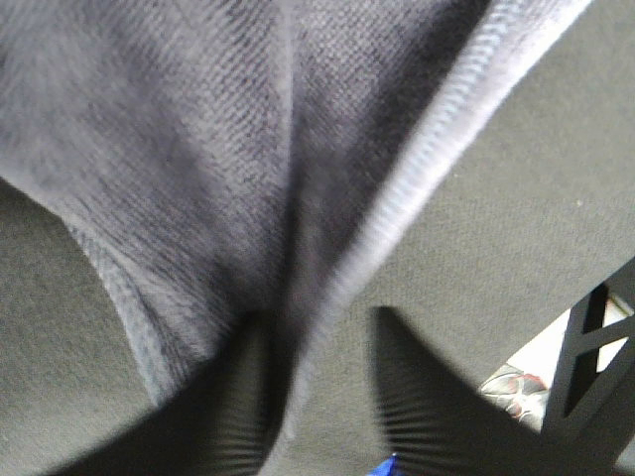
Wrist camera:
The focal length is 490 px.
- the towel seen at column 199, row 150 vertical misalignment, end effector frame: Up by 49 mm
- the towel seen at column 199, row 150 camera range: 101 mm
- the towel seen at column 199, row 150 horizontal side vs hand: Left
